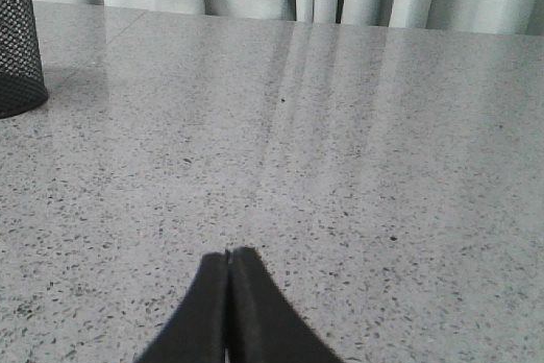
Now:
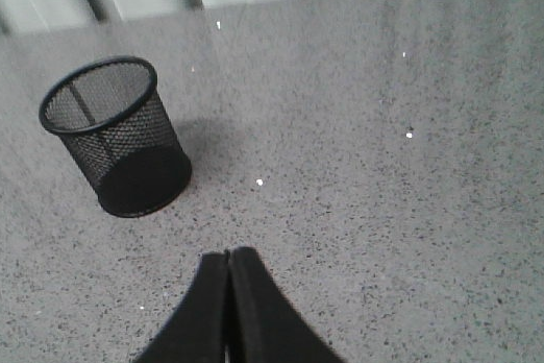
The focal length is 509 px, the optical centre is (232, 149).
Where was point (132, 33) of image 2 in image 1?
hidden
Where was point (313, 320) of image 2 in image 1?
[145, 213]
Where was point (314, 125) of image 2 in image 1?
[190, 87]
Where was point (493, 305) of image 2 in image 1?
[338, 217]
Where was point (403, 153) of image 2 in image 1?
[272, 113]
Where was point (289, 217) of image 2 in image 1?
[144, 140]
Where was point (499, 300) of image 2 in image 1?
[344, 214]
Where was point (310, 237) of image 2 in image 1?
[162, 155]
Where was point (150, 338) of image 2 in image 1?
out of view
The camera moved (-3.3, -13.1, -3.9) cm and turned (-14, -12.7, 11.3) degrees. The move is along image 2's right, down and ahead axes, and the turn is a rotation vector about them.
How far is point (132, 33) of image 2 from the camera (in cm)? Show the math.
Same point in image 1: hidden, so can't triangulate
Estimated depth ~ 63.8 cm
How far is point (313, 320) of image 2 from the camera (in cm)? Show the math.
Same point in image 1: (145, 213)
Lens distortion: small
With the camera's turn undone = (145, 213) rotated by (14, 12.7, -11.3) degrees = (260, 93)
Disparity in y = 93 - 320 = -227 px
Pixels from centre = 93 - 149 = -56 px
Depth = (focal length * move down - pixels from centre * move ahead) / disparity = (509 * (-13.1) - (-56) * (-3.9)) / (-227) = (-6667.9 - 218.4) / (-227) = -6886.3 / (-227) = 30.3 cm
